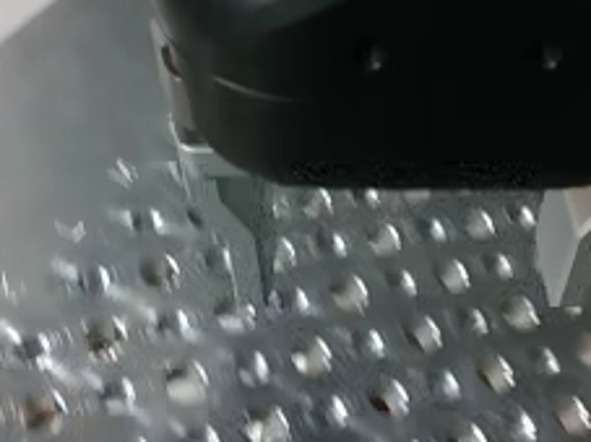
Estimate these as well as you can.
For this image, determine the depth of the point at <35, 308>. Measure in m. Answer: 0.175 meters
Camera-to-point at <1, 370> range? Measure in m. Answer: 0.166 meters
How far from the camera would you say the point at <514, 204> is? Measure in m. Answer: 0.218 meters
